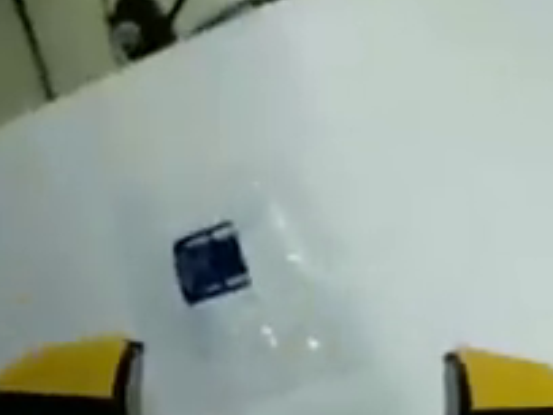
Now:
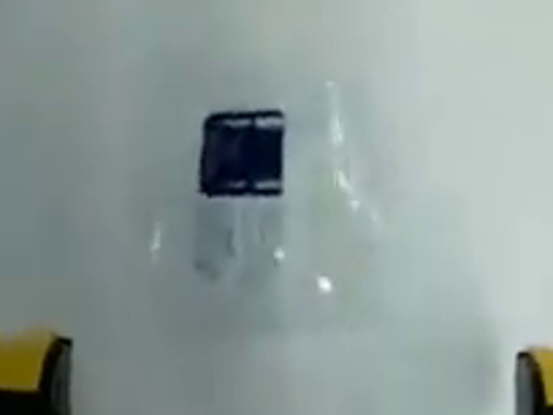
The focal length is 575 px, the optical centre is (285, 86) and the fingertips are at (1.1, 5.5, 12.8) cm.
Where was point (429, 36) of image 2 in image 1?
[333, 122]
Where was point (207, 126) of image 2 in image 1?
[175, 250]
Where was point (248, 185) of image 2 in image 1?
[222, 285]
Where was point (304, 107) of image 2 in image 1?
[246, 209]
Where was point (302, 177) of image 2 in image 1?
[262, 265]
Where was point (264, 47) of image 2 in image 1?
[203, 174]
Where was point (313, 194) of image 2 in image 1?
[276, 275]
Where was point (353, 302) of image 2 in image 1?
[338, 349]
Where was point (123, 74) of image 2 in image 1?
[83, 233]
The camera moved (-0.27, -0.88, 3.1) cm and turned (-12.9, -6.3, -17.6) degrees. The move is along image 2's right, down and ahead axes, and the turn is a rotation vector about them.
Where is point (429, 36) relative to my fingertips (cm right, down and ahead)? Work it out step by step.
Same point in image 1: (333, 122)
Lens distortion: too large to triangulate
Estimated depth ~ 15.5 cm
Right of the camera = (x - centre x) * depth / focal length = (429 - 285) * 15.5 / 575 = 3.9 cm
Down from the camera = (y - centre y) * depth / focal length = (36 - 86) * 15.5 / 575 = -1.3 cm
From the fingertips = (right, down, depth) - fingertips = (3.9, -1.3, 15.5) - (1.1, 5.5, 12.8) = (2.8, -6.8, 2.7) cm
Between the fingers? no
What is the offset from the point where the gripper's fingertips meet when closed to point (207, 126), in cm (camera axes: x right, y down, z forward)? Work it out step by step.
Same point in image 1: (175, 250)
Lens distortion: too large to triangulate
Estimated depth ~ 15.1 cm
Right of the camera = (x - centre x) * depth / focal length = (207 - 285) * 15.1 / 575 = -2.0 cm
Down from the camera = (y - centre y) * depth / focal length = (126 - 86) * 15.1 / 575 = 1.1 cm
From the fingertips = (right, down, depth) - fingertips = (-2.0, 1.1, 15.1) - (1.1, 5.5, 12.8) = (-3.1, -4.4, 2.3) cm
Between the fingers? no
